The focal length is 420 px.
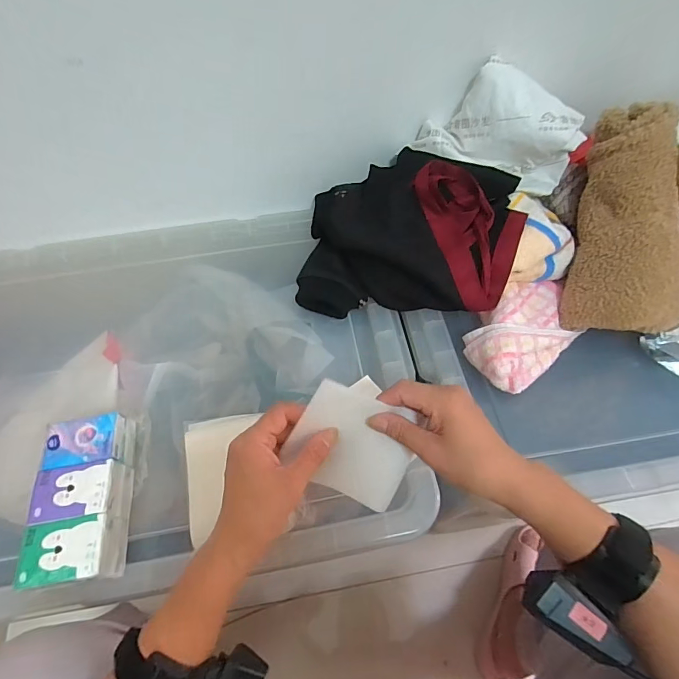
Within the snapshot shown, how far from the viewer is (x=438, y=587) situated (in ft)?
2.372

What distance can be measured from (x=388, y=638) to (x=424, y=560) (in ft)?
0.449

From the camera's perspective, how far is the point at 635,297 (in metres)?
0.455

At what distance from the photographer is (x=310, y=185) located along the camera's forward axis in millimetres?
639

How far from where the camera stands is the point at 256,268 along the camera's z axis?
61.6 cm

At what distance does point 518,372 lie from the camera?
0.477 m

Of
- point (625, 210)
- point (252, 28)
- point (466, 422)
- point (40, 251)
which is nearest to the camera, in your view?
point (466, 422)

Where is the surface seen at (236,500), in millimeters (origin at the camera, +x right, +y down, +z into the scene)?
(-76, 119, 307)

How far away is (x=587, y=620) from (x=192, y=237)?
0.631 metres

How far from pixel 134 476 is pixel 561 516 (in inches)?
16.14

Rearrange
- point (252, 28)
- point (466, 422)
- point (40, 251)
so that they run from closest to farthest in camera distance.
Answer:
point (466, 422) < point (252, 28) < point (40, 251)

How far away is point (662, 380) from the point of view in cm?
55.8

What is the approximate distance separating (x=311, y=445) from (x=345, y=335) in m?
0.234

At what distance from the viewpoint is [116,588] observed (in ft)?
1.393

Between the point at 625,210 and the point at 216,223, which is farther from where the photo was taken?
the point at 216,223

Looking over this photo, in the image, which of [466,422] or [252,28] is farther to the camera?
[252,28]

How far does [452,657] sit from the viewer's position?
0.679 metres

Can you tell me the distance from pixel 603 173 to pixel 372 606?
2.477 ft

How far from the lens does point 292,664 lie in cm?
69.6

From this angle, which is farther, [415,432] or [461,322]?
[461,322]

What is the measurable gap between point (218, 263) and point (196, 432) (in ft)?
0.873

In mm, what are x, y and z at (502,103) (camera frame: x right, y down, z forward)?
(196, -283, 500)

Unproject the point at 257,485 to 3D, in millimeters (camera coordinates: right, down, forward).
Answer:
(-62, 109, 312)
